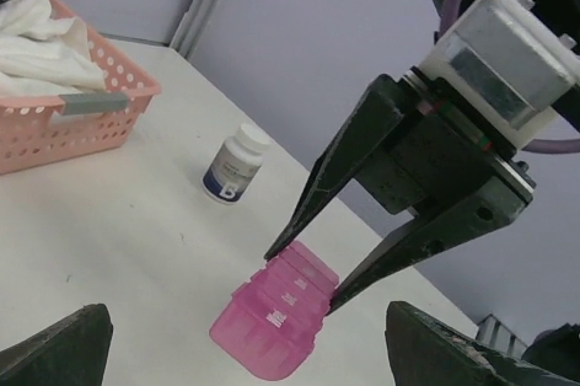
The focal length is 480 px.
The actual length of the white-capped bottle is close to 9.2 centimetres.
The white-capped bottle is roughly 4.7 centimetres across.
